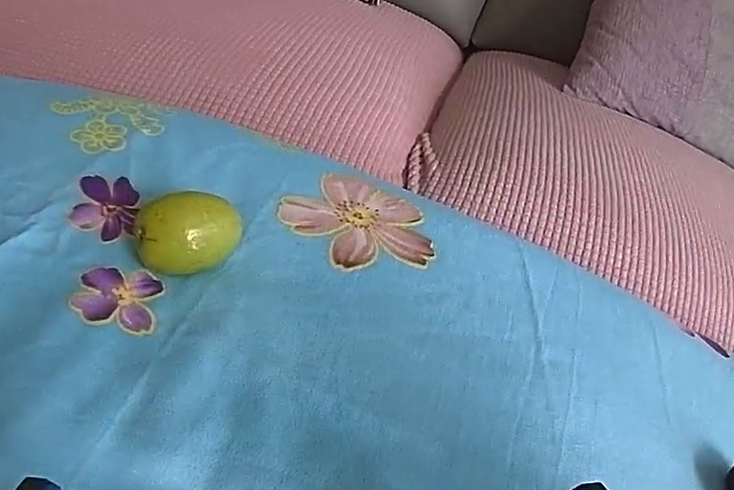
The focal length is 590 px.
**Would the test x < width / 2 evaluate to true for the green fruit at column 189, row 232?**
Yes

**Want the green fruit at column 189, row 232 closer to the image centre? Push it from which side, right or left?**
Left

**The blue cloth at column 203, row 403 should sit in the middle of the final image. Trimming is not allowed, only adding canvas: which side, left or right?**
Left

